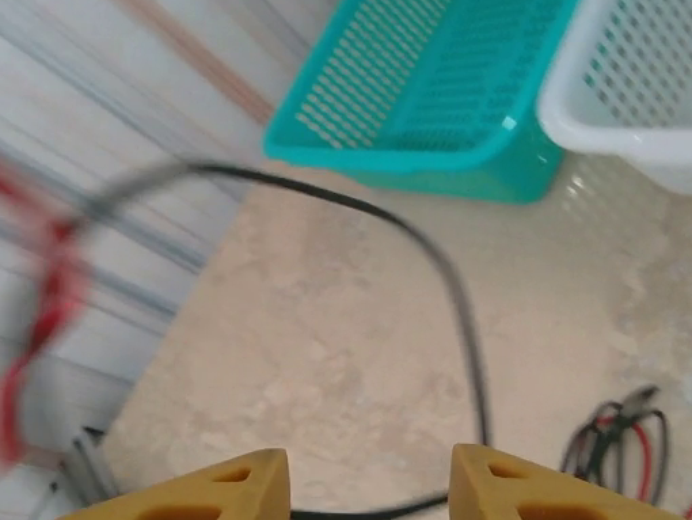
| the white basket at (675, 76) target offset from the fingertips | 19 cm to the right, 4 cm up and 28 cm forward. |
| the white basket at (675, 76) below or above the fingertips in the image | Above. |
